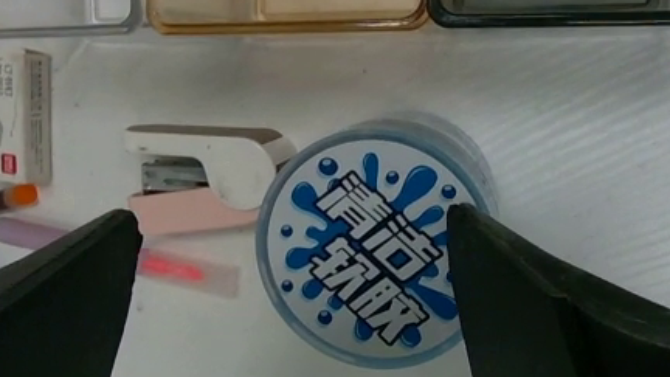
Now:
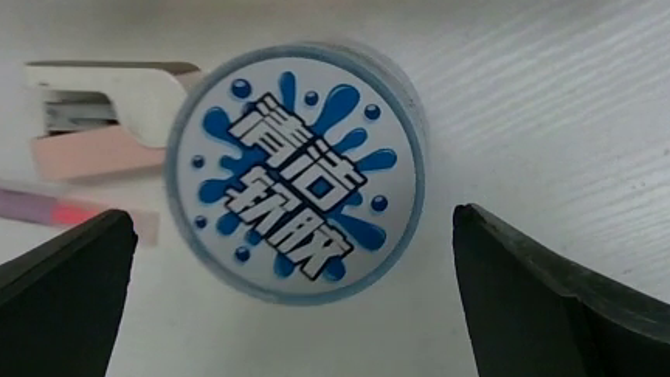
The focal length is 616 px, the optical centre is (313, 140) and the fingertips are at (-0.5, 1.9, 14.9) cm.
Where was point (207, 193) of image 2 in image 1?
[293, 259]
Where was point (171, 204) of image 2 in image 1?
[260, 267]
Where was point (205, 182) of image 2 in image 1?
[292, 249]
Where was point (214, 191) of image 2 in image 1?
[300, 258]
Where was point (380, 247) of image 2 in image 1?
[454, 317]
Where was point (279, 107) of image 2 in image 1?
[363, 184]
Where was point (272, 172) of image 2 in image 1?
[354, 243]
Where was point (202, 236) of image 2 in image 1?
[288, 299]
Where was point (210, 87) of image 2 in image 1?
[299, 164]
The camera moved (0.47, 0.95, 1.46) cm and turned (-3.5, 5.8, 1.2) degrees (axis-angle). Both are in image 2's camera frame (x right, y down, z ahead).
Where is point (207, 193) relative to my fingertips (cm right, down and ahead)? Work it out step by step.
In image 1: (293, 259)
Lens distortion: small
Without the rotation = (293, 259) rotated by (3.5, -5.8, -1.2) degrees = (233, 222)
Parallax in y = 222 - 193 = 29 px
Pixels from centre = 222 - 140 = 82 px
Depth = (focal length × move down - pixels from centre × move ahead) / parallax = (616 × 0.95 - 82 × 1.46) / 29 = (585.2 - 119.72) / 29 = 465.48 / 29 = 16.1 cm
Right of the camera = (x - centre x) × depth / focal length = (207 - 313) × 16.1 / 616 = -2.8 cm
Down from the camera = (y - centre y) × depth / focal length = (193 - 140) × 16.1 / 616 = 1.4 cm
From the fingertips = (right, down, depth) - fingertips = (-2.8, 1.4, 16.1) - (-0.5, 1.9, 14.9) = (-2.3, -0.5, 1.2) cm
Is that point where the fingertips would close? maybe
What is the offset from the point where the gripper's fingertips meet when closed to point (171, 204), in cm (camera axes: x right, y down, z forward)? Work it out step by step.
In image 1: (260, 267)
Lens distortion: small
Without the rotation = (260, 267) rotated by (3.5, -5.8, -1.2) degrees = (200, 231)
Parallax in x = 200 - 171 = 29 px
Pixels from centre = 200 - 313 = -113 px
Depth = (focal length × move right - pixels from centre × move ahead) / parallax = (616 × 0.47 - (-113) × 1.46) / 29 = (289.52 - (-164.98)) / 29 = 454.5 / 29 = 15.7 cm
Right of the camera = (x - centre x) × depth / focal length = (171 - 313) × 15.7 / 616 = -3.6 cm
Down from the camera = (y - centre y) × depth / focal length = (204 - 140) × 15.7 / 616 = 1.6 cm
From the fingertips = (right, down, depth) - fingertips = (-3.6, 1.6, 15.7) - (-0.5, 1.9, 14.9) = (-3.1, -0.3, 0.8) cm
Is that point where the fingertips would close? maybe
